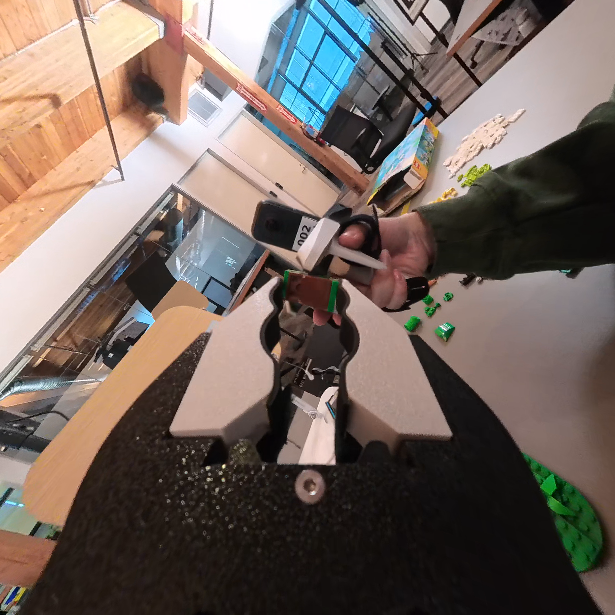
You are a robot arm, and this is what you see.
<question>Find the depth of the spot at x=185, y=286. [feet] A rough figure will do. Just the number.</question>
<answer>5</answer>
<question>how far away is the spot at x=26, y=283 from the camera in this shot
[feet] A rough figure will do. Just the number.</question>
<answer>10</answer>
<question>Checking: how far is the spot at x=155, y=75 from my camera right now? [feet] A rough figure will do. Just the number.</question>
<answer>12</answer>
